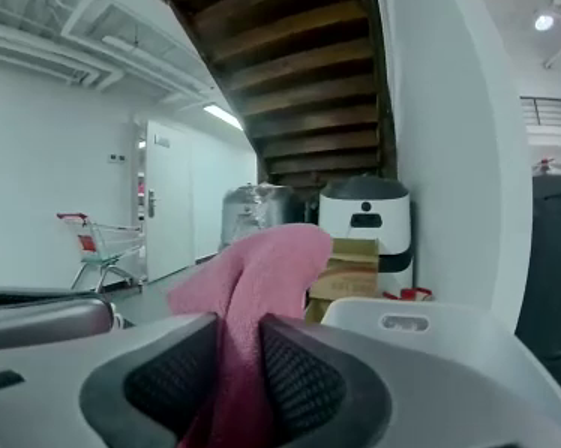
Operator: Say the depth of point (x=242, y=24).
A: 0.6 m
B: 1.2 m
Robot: B
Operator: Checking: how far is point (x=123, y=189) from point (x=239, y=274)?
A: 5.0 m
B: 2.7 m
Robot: B
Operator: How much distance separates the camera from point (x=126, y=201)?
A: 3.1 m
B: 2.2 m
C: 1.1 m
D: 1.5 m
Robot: B
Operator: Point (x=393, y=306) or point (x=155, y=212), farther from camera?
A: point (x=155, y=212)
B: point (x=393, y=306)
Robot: A
